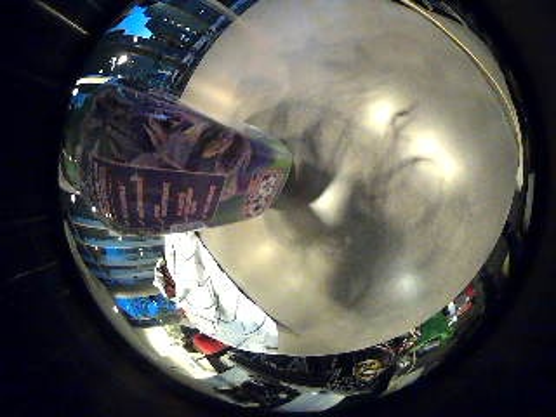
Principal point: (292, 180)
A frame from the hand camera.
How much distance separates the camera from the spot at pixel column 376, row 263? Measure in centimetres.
7.6 centimetres

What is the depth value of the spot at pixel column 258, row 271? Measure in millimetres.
127 millimetres

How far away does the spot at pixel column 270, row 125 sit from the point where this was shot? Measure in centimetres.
13.5 centimetres

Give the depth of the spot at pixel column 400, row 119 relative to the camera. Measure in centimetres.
7.7 centimetres

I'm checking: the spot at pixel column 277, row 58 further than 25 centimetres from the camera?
No

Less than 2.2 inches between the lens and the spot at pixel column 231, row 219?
No

